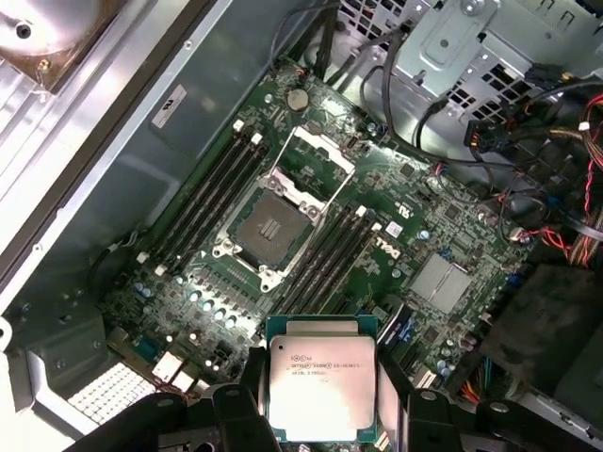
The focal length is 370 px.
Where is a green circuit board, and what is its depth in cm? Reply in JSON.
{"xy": [428, 233], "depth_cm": 34.7}
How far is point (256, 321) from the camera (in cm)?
35.0
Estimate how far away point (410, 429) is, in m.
0.092
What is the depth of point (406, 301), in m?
0.353
